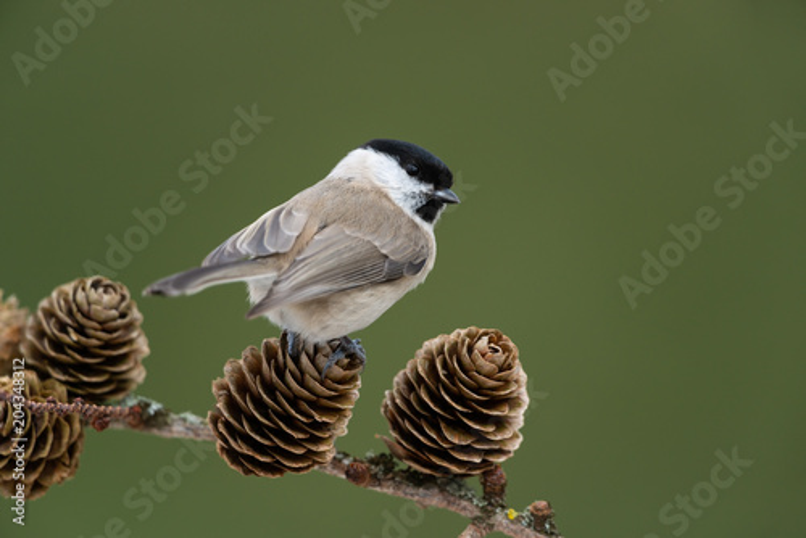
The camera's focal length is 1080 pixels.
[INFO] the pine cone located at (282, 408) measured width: 0.038 m
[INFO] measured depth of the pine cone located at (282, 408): 0.299 m
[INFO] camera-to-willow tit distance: 0.355 m
